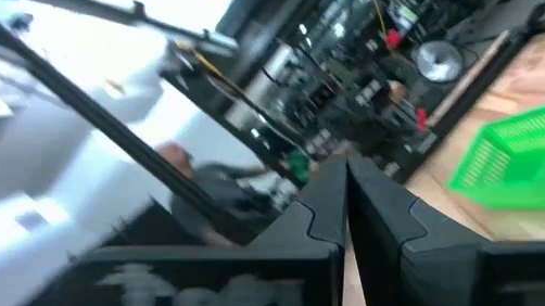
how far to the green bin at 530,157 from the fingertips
Approximately 434 millimetres.

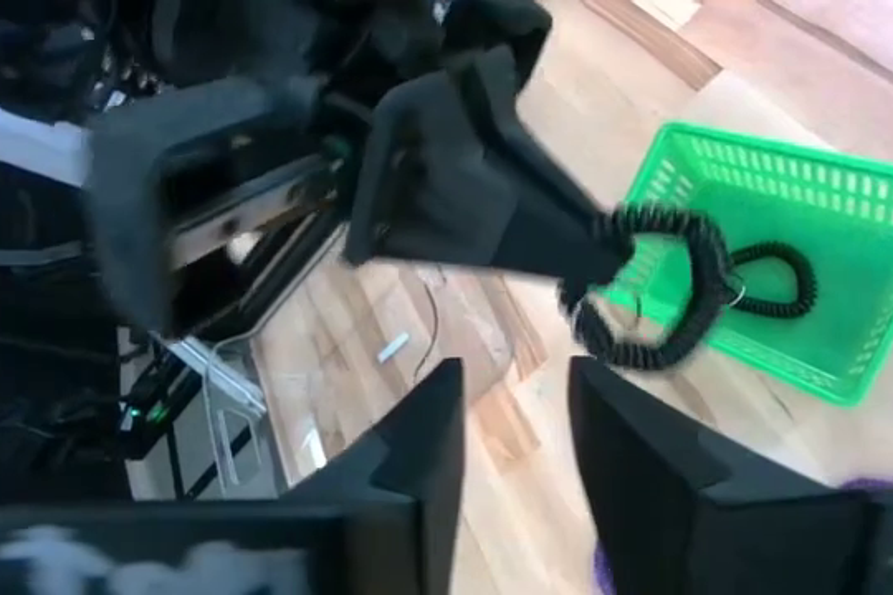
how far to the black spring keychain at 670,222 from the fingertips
Approximately 68 millimetres.

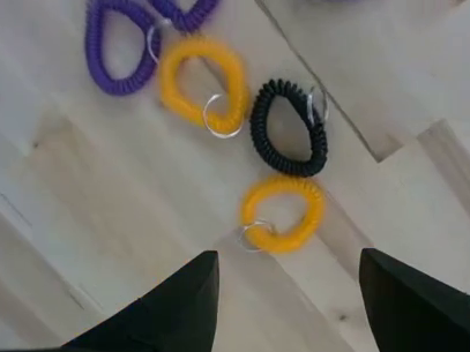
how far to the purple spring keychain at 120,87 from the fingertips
Approximately 170 millimetres.

